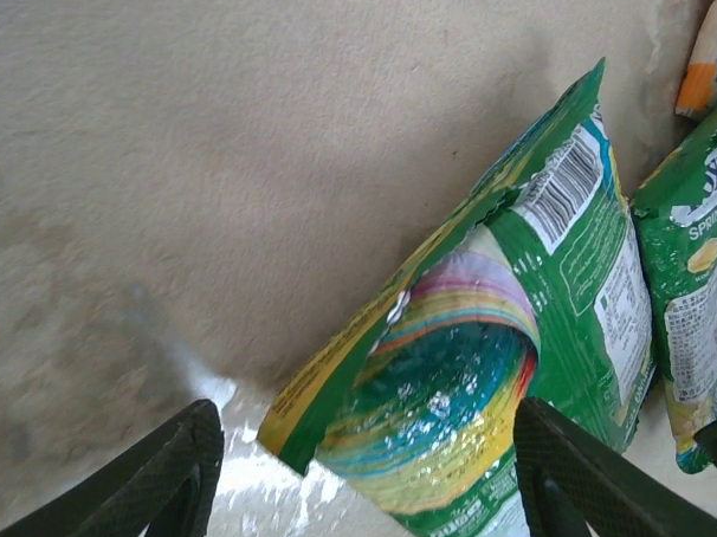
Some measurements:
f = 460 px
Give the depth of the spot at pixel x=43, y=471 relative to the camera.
3 inches.
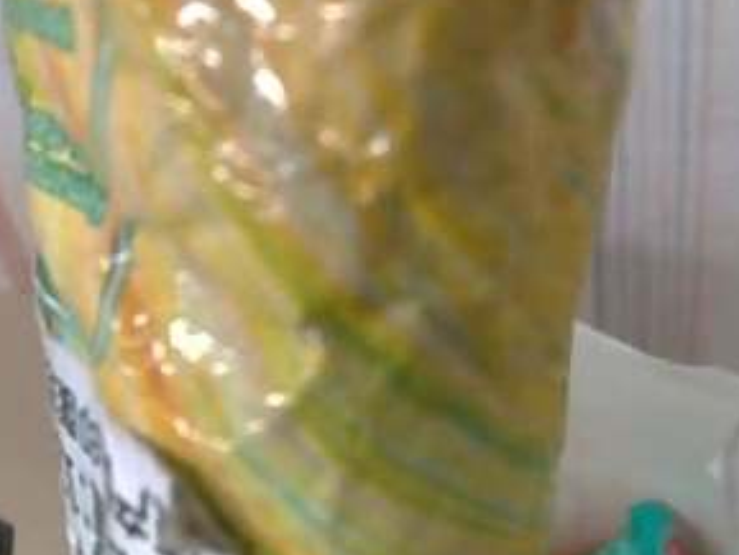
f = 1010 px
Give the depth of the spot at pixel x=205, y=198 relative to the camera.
2 inches.
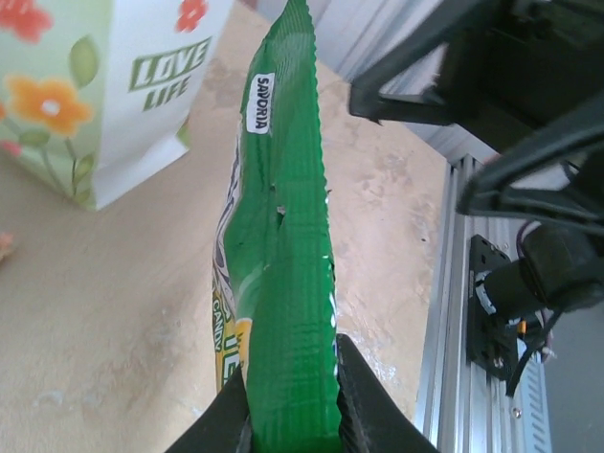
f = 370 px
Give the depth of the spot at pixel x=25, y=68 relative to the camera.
8 inches.
